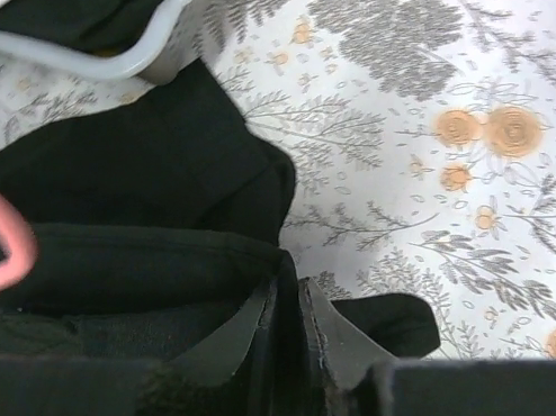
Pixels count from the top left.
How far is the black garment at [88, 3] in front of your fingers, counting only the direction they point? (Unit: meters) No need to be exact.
0.17 m

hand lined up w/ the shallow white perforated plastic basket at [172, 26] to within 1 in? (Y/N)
N

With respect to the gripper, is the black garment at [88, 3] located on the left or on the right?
left

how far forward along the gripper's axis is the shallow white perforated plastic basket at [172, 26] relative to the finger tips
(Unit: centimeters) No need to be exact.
17 cm

